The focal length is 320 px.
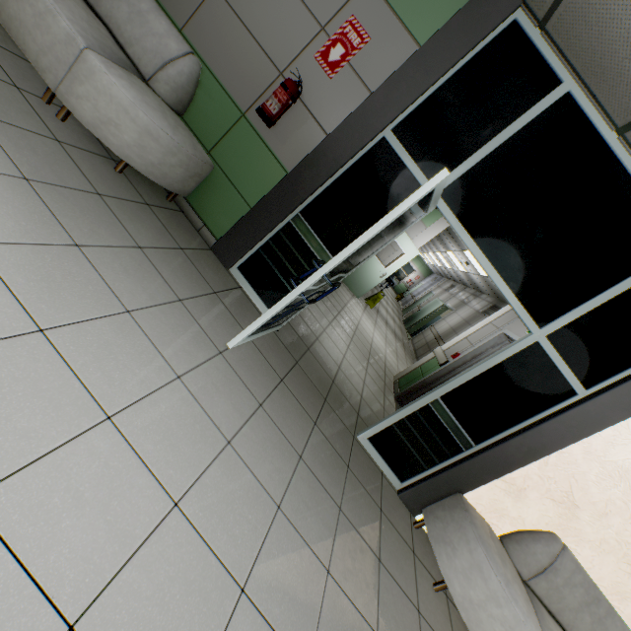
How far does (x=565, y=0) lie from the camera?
211cm

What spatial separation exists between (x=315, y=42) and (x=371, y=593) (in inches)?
172

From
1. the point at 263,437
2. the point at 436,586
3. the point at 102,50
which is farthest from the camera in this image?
the point at 436,586

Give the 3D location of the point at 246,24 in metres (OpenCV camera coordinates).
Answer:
(-0.63, -2.68, 2.90)

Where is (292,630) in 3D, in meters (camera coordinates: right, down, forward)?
(-0.11, 1.52, 1.53)

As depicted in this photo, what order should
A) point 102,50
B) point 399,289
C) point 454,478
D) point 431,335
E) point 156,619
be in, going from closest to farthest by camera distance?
point 156,619
point 102,50
point 454,478
point 431,335
point 399,289

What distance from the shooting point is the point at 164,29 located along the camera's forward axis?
2.88 meters

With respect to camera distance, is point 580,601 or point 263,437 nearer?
point 263,437

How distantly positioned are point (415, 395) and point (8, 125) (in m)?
5.77

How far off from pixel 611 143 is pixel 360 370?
3750 millimetres

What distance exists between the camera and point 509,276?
2.83 metres

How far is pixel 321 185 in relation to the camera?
119 inches

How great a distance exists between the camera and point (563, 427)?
287 centimetres

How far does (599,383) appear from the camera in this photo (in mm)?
2816

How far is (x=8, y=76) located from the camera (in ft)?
7.74

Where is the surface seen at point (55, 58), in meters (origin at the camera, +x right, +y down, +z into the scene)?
(-1.96, -1.94, 2.38)

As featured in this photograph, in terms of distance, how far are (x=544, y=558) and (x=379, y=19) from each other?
5009 millimetres

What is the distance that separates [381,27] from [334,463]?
3.75 meters

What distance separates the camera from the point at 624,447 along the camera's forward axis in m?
2.81

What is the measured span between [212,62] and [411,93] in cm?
192

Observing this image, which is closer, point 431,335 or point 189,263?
point 189,263

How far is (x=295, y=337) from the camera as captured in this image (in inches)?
147

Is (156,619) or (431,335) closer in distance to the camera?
(156,619)
